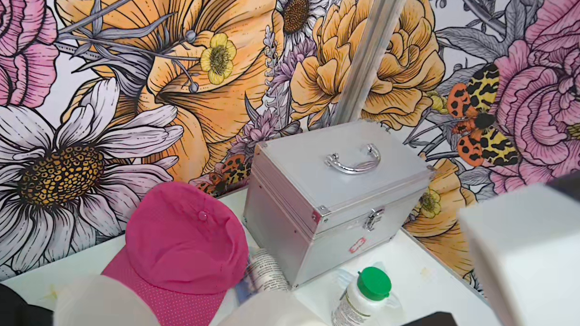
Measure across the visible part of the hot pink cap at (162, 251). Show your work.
Real span ≈ 18.1 cm
Opposite edges: (127, 226), (224, 295)
Apparent span = √((224 - 127)² + (295 - 226)²) = 119 px
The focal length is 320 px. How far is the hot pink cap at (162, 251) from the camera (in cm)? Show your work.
Depth = focal length · real span / apparent span = 320 · 18.1 / 119 = 48.7 cm
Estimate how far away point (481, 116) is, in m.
0.535
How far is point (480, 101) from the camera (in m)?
0.530
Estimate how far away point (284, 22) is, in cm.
48.7
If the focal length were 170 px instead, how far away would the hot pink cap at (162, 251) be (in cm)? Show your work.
Depth = focal length · real span / apparent span = 170 · 18.1 / 119 = 25.9 cm
